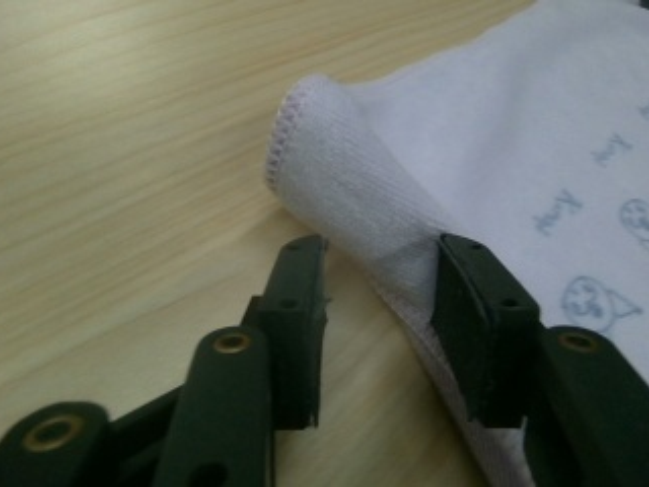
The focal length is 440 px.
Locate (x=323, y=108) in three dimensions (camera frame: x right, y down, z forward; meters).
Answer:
(0.000, -0.031, 0.102)

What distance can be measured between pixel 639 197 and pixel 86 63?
208 mm

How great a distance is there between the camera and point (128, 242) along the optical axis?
0.120 m

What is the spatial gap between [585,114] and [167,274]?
0.598 ft

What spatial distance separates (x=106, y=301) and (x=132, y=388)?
0.076 ft

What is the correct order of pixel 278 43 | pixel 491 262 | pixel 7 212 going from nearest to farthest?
1. pixel 491 262
2. pixel 7 212
3. pixel 278 43

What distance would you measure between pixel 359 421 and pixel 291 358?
47mm

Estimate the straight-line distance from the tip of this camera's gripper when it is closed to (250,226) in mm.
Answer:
41

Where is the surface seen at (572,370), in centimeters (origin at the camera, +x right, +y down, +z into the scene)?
(3.5, 1.8, 6.1)

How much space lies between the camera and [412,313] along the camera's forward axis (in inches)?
4.24

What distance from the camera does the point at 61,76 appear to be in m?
0.142

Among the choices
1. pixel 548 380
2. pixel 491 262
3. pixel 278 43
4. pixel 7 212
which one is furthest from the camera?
pixel 278 43

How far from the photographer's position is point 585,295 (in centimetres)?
13.1

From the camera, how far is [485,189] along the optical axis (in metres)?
0.149

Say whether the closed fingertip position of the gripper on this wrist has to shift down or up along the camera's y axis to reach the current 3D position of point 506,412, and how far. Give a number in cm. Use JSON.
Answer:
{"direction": "down", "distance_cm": 2.2}

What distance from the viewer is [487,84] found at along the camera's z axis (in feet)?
0.588

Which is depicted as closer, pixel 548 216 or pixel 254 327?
pixel 254 327

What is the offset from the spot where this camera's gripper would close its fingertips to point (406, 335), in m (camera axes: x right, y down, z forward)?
(0.008, 0.017, 0.002)

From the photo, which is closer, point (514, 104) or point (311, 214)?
point (311, 214)

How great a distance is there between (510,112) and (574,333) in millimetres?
131

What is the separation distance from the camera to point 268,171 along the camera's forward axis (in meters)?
0.109

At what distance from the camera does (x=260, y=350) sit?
0.221 feet

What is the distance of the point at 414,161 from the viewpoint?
14.5 centimetres

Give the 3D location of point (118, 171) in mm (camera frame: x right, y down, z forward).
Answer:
(-60, -21, 130)

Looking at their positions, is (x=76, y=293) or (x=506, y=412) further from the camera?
(x=76, y=293)

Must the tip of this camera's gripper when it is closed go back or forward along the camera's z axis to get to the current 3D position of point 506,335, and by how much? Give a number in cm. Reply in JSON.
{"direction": "back", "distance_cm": 4.1}

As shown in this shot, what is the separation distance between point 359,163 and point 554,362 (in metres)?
0.059
